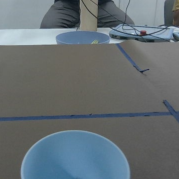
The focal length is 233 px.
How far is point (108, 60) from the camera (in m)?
0.608
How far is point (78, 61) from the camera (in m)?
0.598
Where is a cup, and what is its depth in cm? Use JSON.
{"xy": [75, 159], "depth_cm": 20.6}
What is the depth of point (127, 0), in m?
2.582
